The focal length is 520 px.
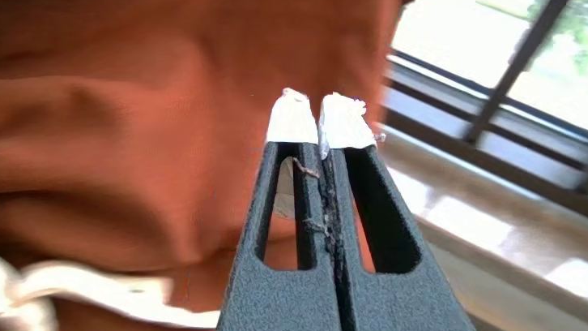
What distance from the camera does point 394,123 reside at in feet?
2.091

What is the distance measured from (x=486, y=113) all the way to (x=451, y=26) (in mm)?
101

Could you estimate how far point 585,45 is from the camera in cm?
51.5

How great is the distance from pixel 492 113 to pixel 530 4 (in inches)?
4.80

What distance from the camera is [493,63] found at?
585 mm

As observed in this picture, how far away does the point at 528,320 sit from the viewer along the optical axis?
72.3cm

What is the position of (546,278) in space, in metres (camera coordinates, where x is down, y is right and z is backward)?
(0.124, 0.278, -0.602)

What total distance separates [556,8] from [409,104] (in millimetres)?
216

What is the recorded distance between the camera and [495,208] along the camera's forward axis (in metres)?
0.640

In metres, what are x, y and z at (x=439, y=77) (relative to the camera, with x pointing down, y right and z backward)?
(-0.107, 0.177, -0.648)

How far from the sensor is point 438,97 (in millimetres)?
647

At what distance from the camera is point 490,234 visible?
62.5 centimetres

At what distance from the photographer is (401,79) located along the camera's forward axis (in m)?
0.653
